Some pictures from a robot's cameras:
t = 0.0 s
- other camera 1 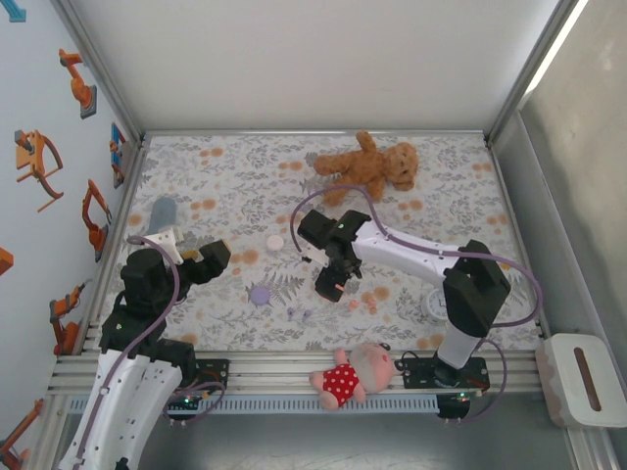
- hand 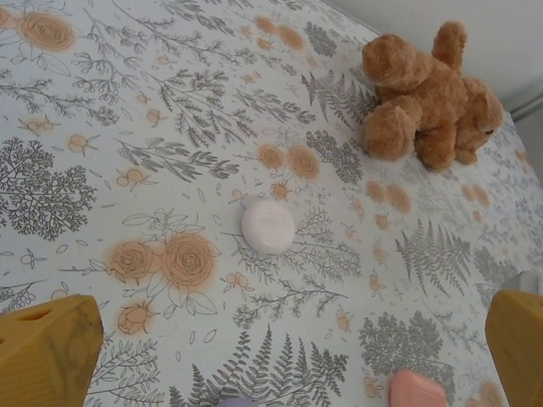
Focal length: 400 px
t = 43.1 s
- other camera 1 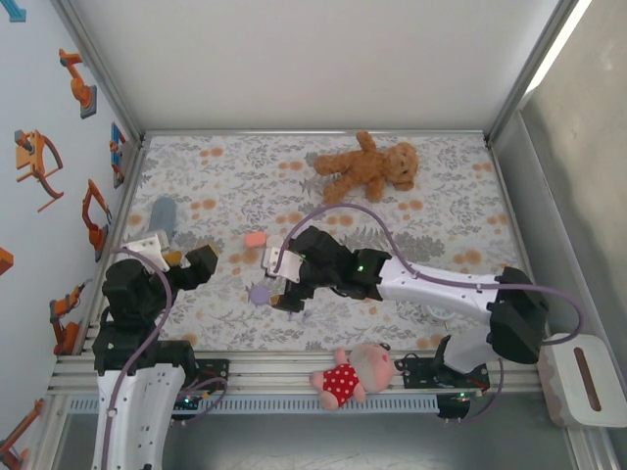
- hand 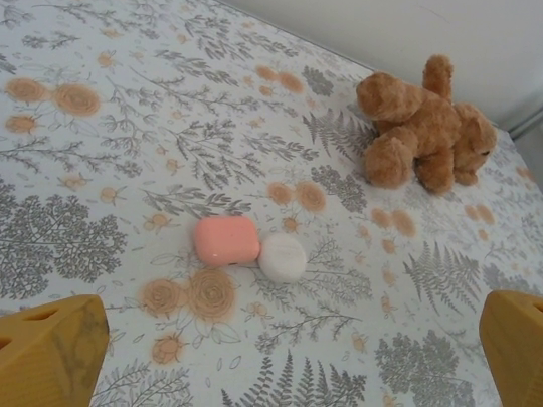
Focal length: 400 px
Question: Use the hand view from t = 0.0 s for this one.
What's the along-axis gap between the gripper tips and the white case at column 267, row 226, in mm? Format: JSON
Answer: {"estimate_mm": 211}

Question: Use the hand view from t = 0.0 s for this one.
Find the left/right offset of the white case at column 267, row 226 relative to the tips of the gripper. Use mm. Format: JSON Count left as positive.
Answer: {"left_mm": 19}

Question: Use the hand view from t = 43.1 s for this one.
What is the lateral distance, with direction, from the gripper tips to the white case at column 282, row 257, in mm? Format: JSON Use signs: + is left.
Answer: {"left_mm": 7}

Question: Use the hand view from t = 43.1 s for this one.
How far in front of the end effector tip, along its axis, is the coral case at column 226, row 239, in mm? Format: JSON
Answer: {"estimate_mm": 216}

